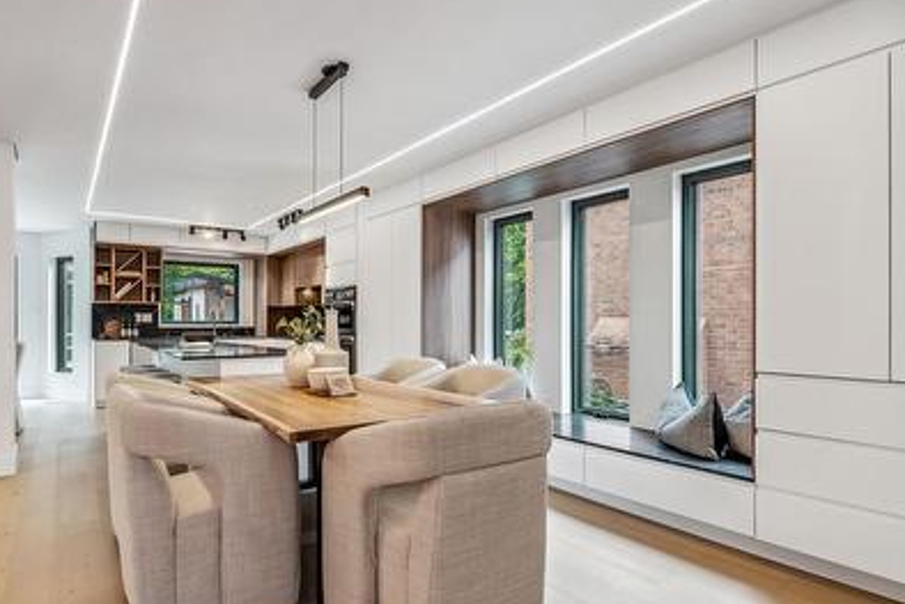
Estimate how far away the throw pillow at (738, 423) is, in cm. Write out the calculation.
Endpoints: (746, 393), (747, 460)
Real size ≈ 37.1 cm
Size in pixels = √((747 - 746)² + (460 - 393)²) = 67 px
Focal length ≈ 530 px
Distance from the camera = focal length · real size / size in pixels = 530 · 37.1 / 67 = 293.5 cm
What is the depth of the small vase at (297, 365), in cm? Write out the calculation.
Endpoints: (299, 344), (299, 388)
Real size ≈ 23.7 cm
Size in pixels = 388 - 344 = 44 px
Distance from the camera = focal length · real size / size in pixels = 530 · 23.7 / 44 = 285.5 cm
